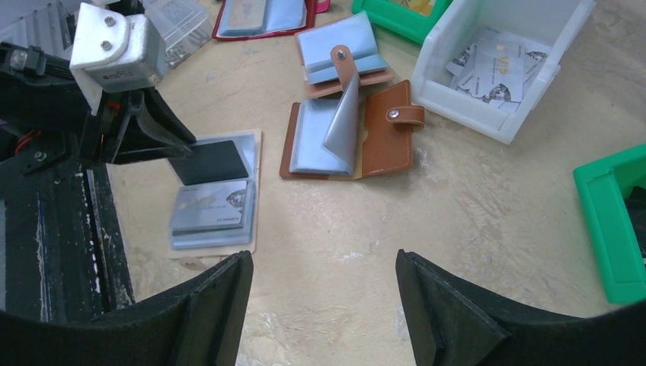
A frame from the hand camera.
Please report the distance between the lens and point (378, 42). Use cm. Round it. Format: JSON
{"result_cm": 45}
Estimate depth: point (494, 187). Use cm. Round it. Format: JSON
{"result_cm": 34}
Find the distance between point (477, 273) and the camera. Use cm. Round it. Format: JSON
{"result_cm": 31}
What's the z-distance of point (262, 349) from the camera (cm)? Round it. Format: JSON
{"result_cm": 32}
